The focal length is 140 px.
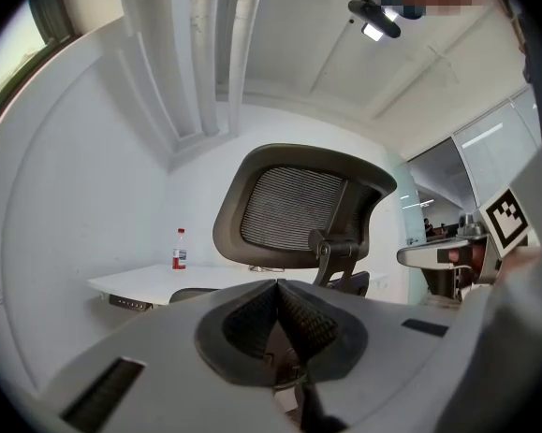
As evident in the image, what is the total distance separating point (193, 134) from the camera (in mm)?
1109

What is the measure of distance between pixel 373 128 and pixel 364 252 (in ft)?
10.394

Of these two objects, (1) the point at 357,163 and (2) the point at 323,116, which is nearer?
(1) the point at 357,163

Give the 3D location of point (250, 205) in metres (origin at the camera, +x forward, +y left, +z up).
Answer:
(0.206, 0.030, 0.017)

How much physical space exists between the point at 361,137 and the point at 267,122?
1388mm

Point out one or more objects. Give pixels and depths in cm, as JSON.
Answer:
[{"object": "chair", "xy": [295, 207], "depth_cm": 20.9}, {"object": "red-capped bottle", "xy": [178, 251], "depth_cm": 60.2}]

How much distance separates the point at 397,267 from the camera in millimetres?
1245

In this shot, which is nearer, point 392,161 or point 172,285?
point 172,285

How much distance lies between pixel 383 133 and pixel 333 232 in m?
3.442

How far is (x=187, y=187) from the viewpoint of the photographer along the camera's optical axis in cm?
100.2

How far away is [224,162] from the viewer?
1114 mm

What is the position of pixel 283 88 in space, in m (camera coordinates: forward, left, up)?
(1.689, -0.179, 1.959)

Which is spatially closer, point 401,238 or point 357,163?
point 357,163

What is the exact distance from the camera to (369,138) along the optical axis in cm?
197.3

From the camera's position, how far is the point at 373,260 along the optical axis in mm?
1161

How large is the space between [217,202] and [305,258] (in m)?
0.947

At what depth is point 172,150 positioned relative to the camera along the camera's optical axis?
1015 mm

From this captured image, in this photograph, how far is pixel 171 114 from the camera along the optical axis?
82.7 centimetres
